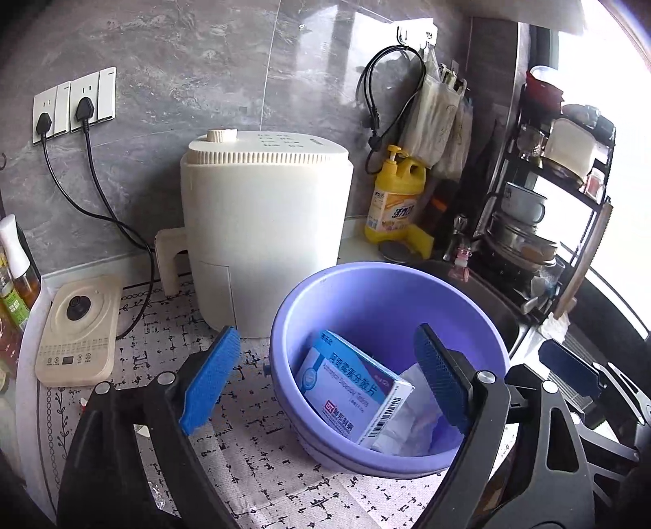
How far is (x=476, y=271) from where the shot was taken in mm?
586

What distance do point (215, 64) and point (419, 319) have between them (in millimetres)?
472

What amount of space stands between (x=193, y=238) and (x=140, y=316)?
0.180m

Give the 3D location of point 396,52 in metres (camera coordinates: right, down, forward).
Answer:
(0.164, -0.478, 0.409)

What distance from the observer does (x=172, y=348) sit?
0.297 meters

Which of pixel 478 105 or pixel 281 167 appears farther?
pixel 478 105

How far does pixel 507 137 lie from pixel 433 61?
0.276m

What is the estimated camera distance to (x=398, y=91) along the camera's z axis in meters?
0.474

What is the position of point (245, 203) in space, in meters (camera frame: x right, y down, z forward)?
(-0.074, -0.054, 0.223)

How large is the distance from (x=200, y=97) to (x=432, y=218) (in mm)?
662

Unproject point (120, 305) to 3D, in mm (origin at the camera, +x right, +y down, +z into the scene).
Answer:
(-362, 79, 329)

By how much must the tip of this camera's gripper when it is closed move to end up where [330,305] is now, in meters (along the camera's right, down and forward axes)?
(0.005, 0.009, 0.109)

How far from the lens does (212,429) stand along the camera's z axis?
0.220 metres

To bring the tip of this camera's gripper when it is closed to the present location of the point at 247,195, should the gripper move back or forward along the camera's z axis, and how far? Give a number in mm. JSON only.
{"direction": "forward", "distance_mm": 88}

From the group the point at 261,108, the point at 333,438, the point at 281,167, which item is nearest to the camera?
the point at 333,438

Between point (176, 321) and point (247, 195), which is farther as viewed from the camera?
point (176, 321)

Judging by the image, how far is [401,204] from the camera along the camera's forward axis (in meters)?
0.574

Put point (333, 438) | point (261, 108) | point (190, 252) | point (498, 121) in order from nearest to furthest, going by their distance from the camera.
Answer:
point (333, 438) → point (190, 252) → point (261, 108) → point (498, 121)

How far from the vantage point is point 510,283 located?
0.517m

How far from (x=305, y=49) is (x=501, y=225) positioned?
60.3 cm

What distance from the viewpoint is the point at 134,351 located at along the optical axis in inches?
10.66

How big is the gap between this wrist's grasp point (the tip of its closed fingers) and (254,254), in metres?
0.152

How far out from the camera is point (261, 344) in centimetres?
33.8

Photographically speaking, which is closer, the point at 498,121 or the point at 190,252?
the point at 190,252

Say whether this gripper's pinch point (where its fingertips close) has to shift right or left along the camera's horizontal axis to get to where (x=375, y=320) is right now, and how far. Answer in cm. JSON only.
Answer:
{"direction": "right", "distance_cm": 5.7}

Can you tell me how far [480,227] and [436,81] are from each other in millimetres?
411

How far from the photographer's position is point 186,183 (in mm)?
219
